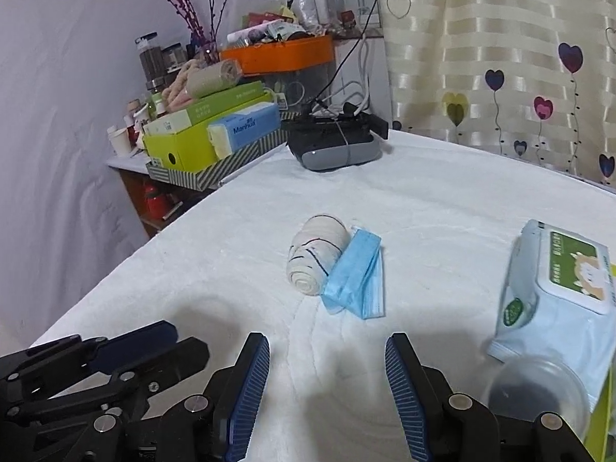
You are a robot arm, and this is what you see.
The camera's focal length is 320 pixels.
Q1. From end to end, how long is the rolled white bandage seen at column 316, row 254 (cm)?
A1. 7.8 cm

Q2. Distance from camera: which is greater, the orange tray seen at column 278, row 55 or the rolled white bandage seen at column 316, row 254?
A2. The orange tray

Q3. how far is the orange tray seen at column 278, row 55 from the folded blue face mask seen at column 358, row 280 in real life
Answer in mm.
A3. 640 mm

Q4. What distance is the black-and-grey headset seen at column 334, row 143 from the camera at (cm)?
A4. 45.2 cm

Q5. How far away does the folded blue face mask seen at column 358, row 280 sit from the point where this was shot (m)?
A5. 0.259 m

